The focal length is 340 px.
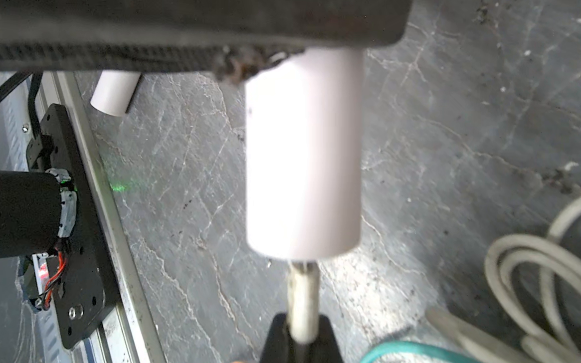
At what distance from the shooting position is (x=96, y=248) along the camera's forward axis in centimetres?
26.6

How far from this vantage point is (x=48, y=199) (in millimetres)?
270

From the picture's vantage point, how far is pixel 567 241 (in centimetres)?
11.1

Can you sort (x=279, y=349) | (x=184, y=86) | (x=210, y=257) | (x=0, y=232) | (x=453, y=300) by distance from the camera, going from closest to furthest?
(x=279, y=349)
(x=453, y=300)
(x=210, y=257)
(x=184, y=86)
(x=0, y=232)

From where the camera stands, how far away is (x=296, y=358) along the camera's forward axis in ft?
0.26

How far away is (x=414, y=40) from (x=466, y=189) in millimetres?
64

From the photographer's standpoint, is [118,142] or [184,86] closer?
[184,86]

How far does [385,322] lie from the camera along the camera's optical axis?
14.6cm

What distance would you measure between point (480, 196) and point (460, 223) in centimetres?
1.2

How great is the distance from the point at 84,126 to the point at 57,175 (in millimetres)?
47

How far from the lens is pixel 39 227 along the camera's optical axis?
26.6 centimetres

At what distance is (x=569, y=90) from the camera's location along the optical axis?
0.11 metres

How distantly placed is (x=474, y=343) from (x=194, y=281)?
0.15 metres

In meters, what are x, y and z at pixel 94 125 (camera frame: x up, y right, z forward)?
(0.048, -0.173, 0.300)

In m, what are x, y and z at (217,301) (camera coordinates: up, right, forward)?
(-0.062, -0.041, 0.202)

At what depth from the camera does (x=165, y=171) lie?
0.24 metres

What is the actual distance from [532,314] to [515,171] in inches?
1.80

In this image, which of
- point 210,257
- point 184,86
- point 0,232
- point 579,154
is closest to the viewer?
point 579,154

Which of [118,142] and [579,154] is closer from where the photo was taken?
[579,154]

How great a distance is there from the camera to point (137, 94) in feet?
0.86

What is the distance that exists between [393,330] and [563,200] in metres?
0.08

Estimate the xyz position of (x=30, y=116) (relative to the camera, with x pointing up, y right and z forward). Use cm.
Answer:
(6.1, -25.5, 33.6)

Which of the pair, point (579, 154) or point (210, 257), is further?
point (210, 257)
